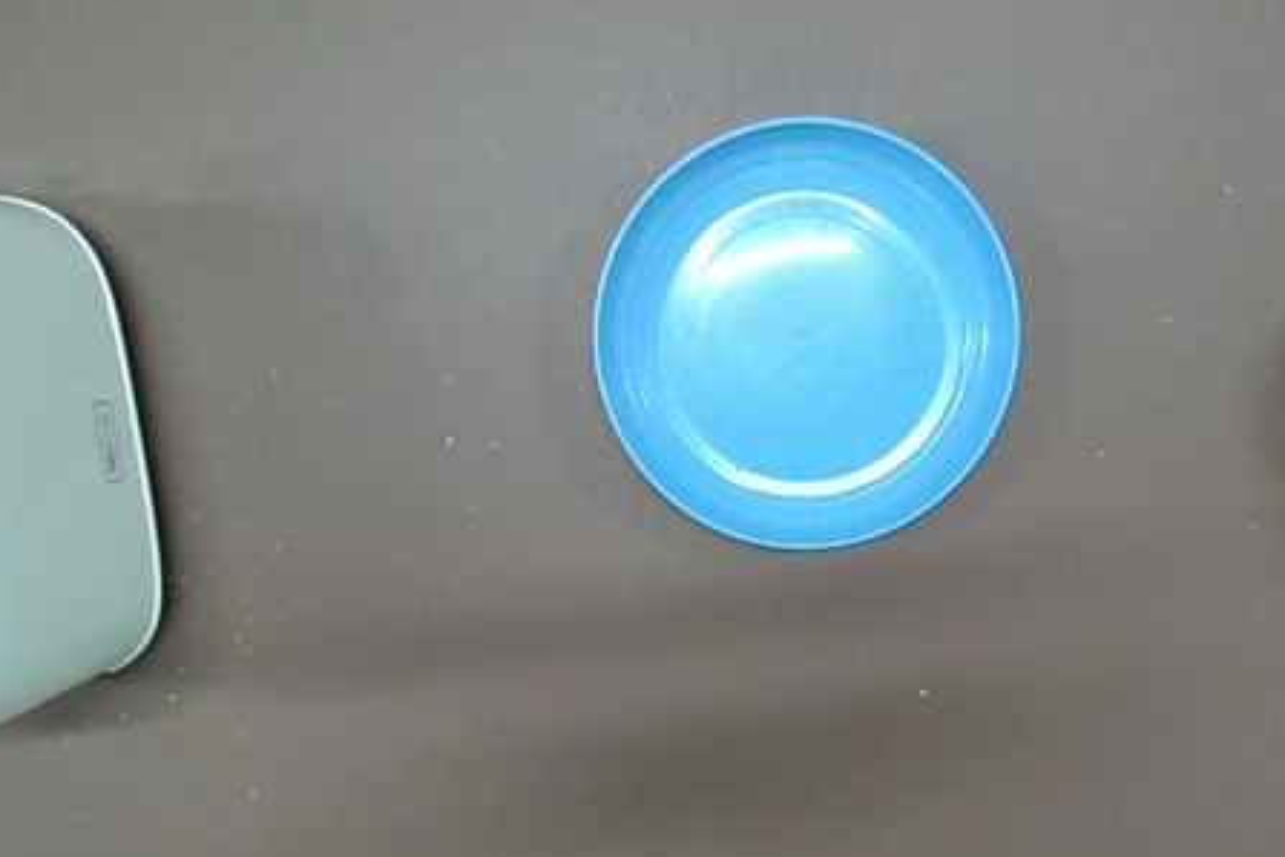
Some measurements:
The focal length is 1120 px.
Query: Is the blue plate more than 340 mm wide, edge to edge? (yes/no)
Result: no
